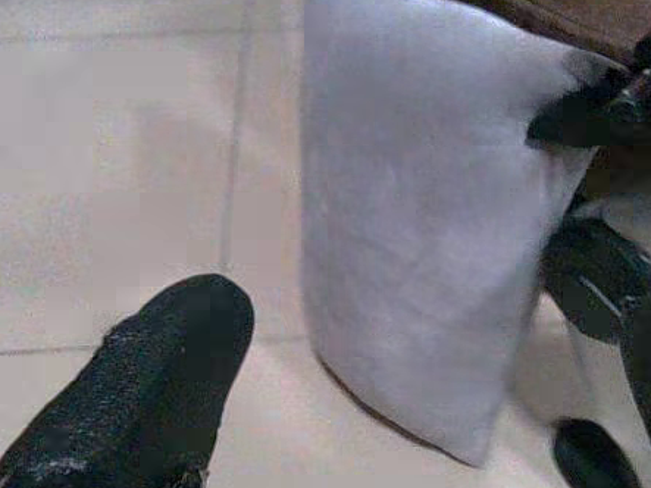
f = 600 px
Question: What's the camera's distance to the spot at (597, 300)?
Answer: 39.3 centimeters

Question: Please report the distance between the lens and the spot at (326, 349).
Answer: 64.3 centimeters

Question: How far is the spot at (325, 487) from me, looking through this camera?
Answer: 64.2 centimeters

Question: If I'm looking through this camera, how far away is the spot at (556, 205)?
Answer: 40.3 centimeters

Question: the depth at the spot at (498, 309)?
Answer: 46.7 centimeters

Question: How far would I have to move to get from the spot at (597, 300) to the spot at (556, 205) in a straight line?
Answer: 7.1 centimeters

